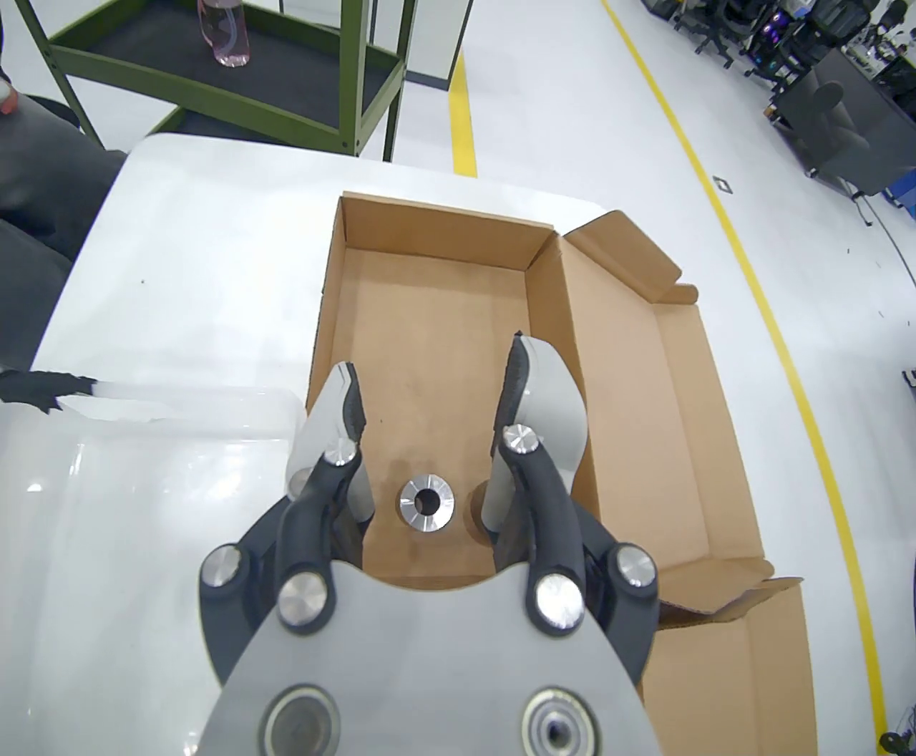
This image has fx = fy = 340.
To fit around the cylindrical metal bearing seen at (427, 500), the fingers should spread 4.2 cm.
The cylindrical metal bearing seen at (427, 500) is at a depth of 26.4 cm.
